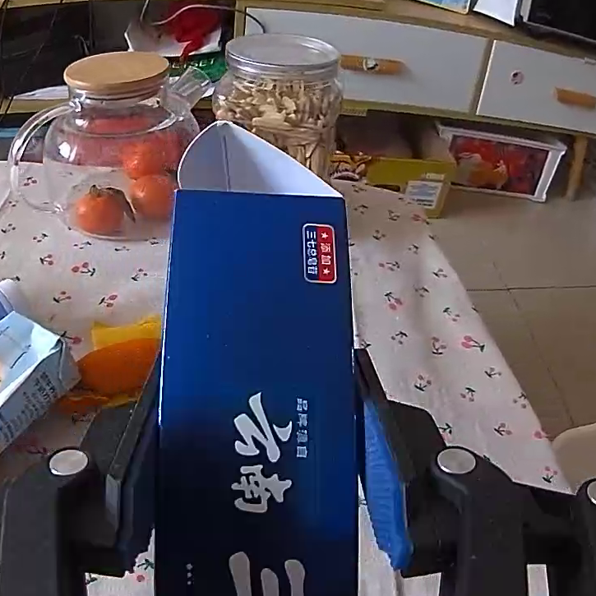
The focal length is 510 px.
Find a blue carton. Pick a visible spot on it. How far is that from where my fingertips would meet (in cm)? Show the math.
Where the fingertips would meet: at (262, 375), depth: about 13.1 cm
Blue carton: at (256, 549), depth: about 8.6 cm
Forward = object depth - fingertip depth = 8.6 - 13.1 = -4.5 cm
Right of the fingertips: about -0.1 cm
Down from the fingertips: about 2.5 cm
Distance = sqrt(forward^2 + right^2 + down^2) = sqrt((-4.5)^2 + (-0.1)^2 + 2.5^2) = 5.1 cm
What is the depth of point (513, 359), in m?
0.74
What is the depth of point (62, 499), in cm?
6.8
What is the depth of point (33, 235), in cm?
39.5
